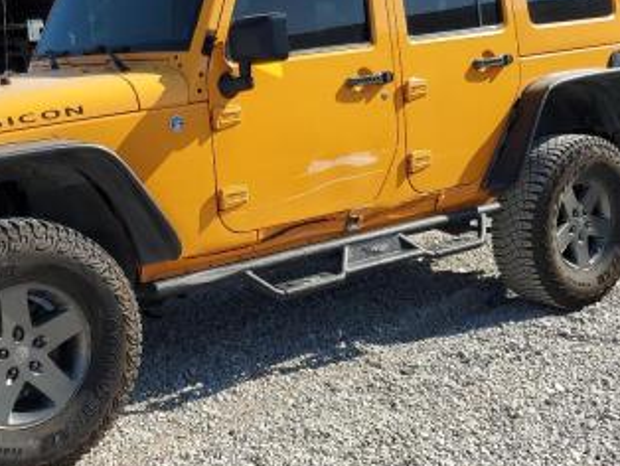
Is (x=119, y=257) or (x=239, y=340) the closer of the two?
(x=119, y=257)

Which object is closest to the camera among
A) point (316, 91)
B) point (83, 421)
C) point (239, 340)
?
point (83, 421)

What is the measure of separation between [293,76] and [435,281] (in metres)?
2.21

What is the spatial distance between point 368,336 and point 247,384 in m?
0.86

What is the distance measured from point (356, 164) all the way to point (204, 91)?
90 cm

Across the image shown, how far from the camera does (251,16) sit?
3.71 meters

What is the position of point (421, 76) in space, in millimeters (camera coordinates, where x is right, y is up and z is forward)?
(544, 774, 4527)

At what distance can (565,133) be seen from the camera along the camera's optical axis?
5590mm

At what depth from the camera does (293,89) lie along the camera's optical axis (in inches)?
159

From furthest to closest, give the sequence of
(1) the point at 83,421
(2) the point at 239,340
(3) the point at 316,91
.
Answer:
(2) the point at 239,340 → (3) the point at 316,91 → (1) the point at 83,421

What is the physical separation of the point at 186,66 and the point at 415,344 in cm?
191

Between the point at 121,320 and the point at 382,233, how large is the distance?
1.51 metres

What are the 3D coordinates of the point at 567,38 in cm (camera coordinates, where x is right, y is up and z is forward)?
(143, 110, 524)

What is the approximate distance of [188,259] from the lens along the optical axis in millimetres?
3958

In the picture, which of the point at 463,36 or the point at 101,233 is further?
the point at 463,36

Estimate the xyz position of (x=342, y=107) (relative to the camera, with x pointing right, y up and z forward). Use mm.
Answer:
(148, 580, 4219)

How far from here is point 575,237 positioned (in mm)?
5259

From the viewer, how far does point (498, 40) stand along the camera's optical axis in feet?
16.0

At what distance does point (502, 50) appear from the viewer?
4.89 meters

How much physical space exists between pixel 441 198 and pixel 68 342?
2.17m

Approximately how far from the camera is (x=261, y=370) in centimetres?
446

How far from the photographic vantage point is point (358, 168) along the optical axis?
436cm
